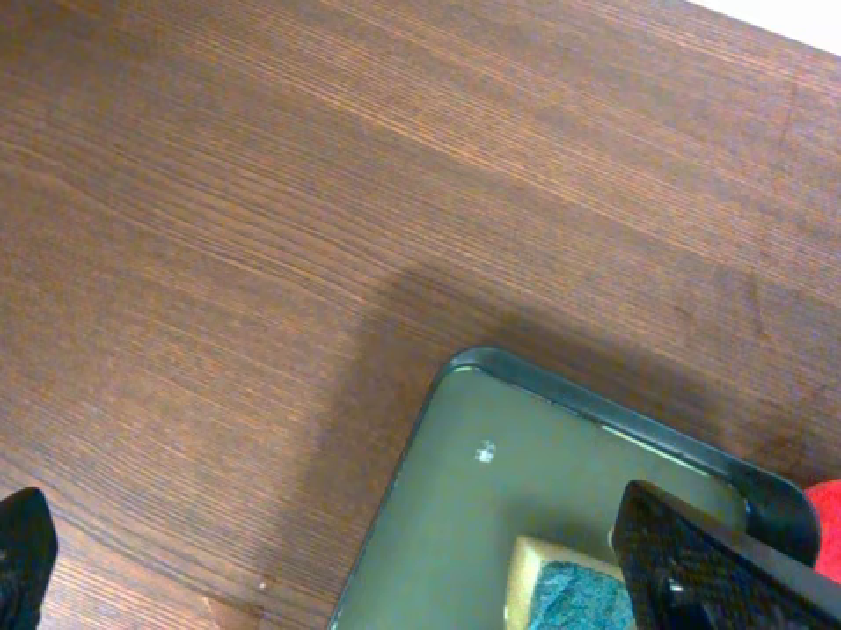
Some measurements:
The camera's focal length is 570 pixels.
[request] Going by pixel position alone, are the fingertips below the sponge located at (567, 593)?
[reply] No.
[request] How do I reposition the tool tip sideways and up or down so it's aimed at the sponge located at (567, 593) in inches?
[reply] 4.1 inches right, 6.1 inches down.
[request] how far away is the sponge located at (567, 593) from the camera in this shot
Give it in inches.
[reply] 10.2 inches.
